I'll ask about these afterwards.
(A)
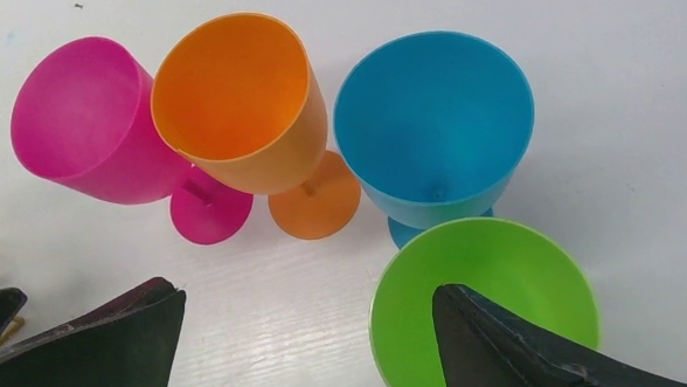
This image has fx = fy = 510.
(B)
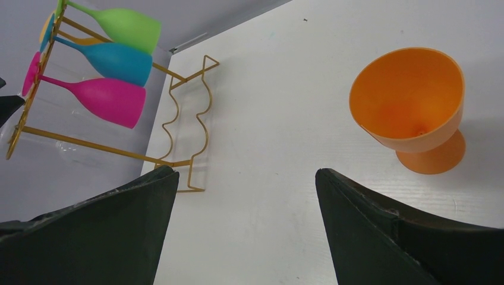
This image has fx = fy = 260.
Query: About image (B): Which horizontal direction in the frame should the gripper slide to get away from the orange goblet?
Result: left
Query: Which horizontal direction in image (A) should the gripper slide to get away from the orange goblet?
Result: right
